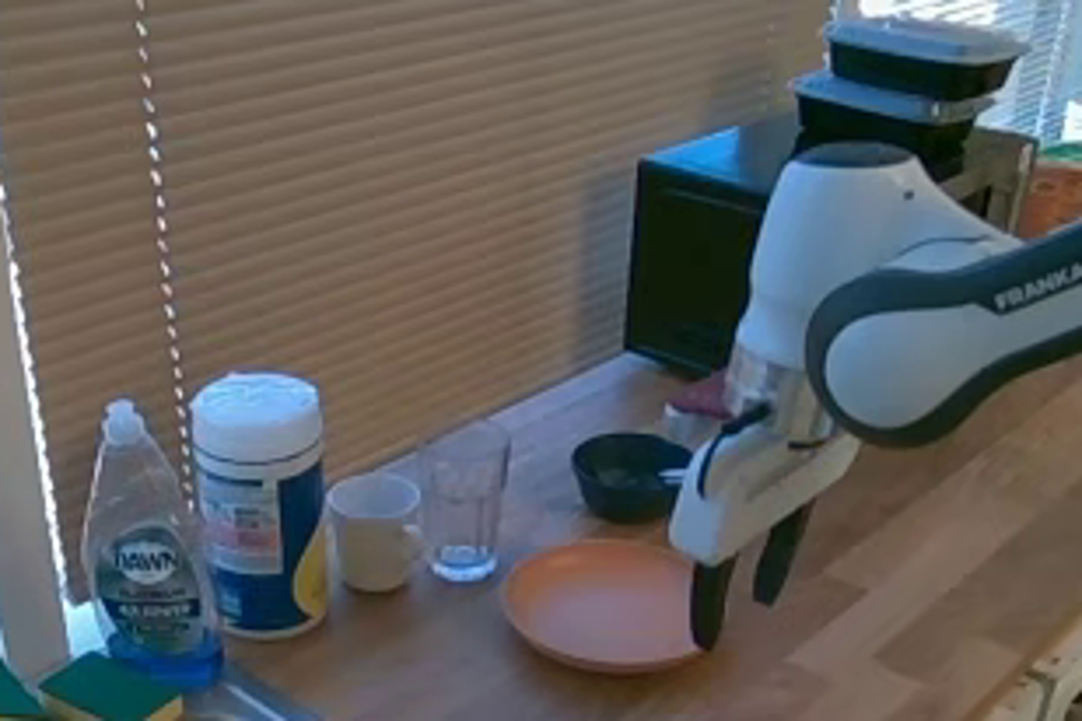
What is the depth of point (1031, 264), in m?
0.704
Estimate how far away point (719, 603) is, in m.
0.969
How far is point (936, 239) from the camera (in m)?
0.819
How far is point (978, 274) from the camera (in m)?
0.721
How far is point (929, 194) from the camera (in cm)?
82.1
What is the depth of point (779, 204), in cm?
85.1
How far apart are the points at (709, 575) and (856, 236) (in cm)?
24.8
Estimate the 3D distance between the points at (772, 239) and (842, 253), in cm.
4.5
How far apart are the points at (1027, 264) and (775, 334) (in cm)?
19.0
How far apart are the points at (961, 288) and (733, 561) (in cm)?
27.7
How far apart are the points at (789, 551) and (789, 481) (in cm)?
9.5
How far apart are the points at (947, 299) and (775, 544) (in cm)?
32.8
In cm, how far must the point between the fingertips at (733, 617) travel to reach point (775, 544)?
6.2
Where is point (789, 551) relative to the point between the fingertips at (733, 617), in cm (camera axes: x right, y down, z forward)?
3.9, -4.9, -0.6
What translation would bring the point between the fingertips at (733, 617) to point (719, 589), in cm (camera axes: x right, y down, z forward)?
-2.8, -2.3, -7.3
